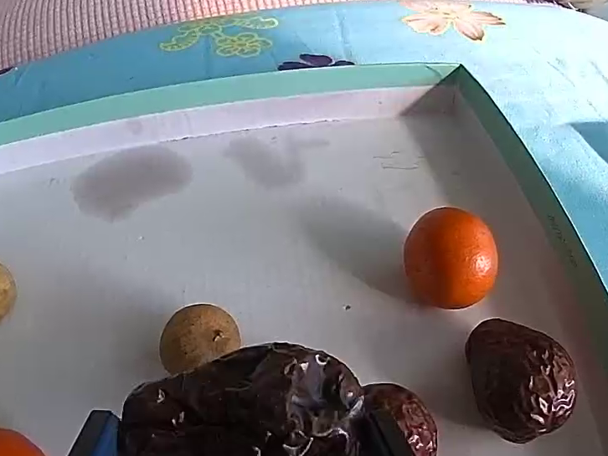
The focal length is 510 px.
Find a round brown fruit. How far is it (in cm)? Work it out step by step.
Pixel: (198, 332)
Edge pixels: (159, 349), (233, 320)
Span in pixels = sqrt((233 - 159)^2 + (349 - 320)^2) = 79 px
Actual span ≈ 2.6 cm
Distance from the camera = focal length * actual span / span in pixels = 510 * 2.6 / 79 = 16.8 cm
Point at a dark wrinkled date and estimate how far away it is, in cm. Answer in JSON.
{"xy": [255, 426], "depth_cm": 10.0}
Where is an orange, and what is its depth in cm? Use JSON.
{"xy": [450, 253], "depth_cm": 15.9}
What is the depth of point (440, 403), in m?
0.159
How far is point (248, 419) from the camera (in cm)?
10.0
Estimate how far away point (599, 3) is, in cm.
36.5
